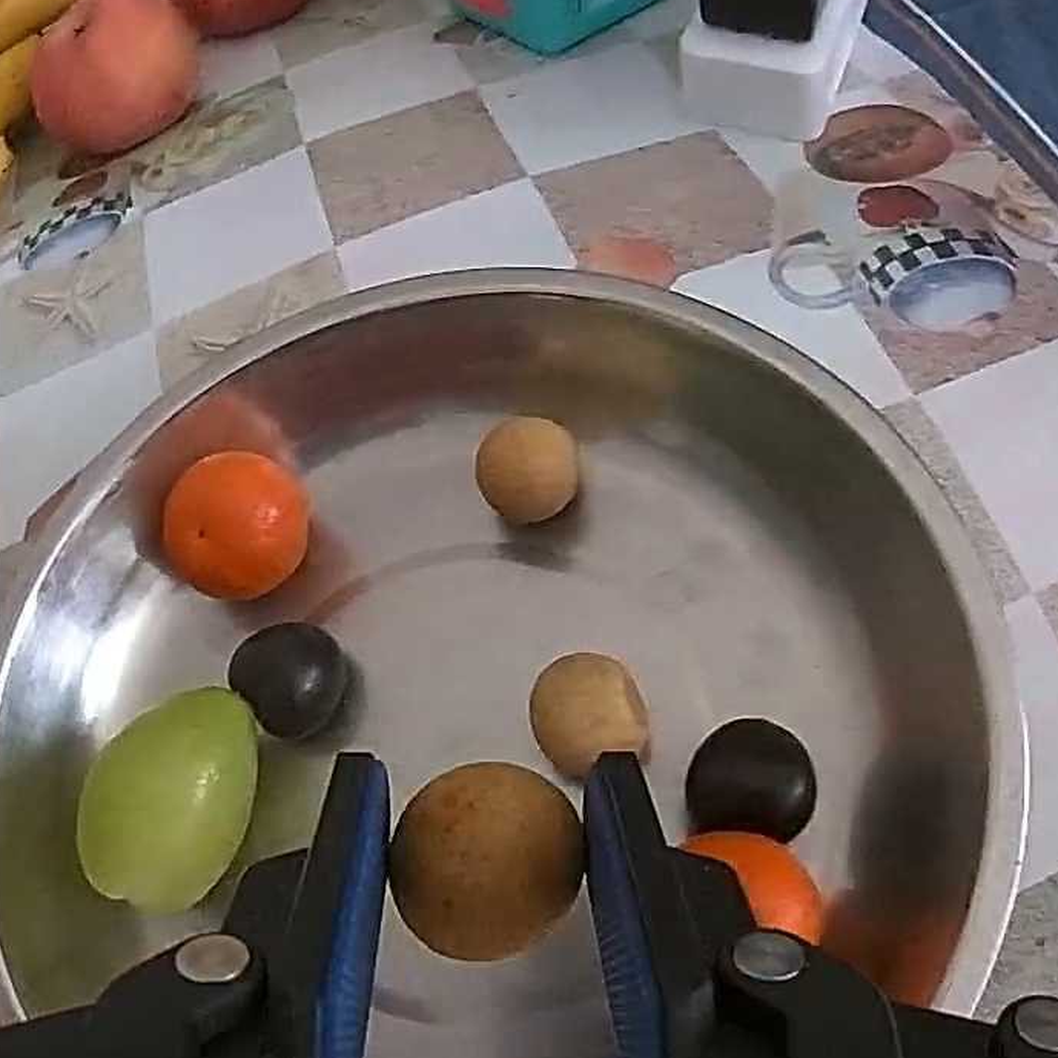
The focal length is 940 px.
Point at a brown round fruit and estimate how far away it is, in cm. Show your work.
Location: (482, 860)
Endpoints: (413, 932), (556, 788)
Size in pixels = √((556 − 413)² + (932 − 788)²) = 203 px
True size ≈ 2.6 cm
Depth = focal length × true size ÷ size in pixels = 940 × 2.6 ÷ 203 = 12.0 cm
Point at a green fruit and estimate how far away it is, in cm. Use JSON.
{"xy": [168, 790], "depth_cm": 18.7}
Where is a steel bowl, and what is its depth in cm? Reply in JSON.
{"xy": [756, 541], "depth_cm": 21.4}
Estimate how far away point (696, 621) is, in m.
0.213
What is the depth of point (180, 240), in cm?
31.3
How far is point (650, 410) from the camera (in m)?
0.227
